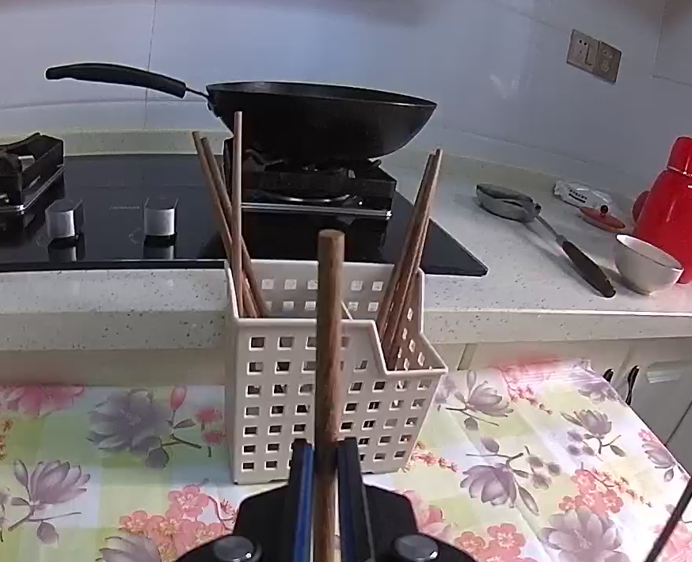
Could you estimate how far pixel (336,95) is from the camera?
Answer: 75.3cm
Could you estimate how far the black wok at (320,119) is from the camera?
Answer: 51.7cm
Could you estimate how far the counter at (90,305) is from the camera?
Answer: 34.9cm
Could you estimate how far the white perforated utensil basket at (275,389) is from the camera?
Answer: 30.1cm
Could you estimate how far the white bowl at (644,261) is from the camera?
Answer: 56.0cm
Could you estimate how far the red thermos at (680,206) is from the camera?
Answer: 66.7cm
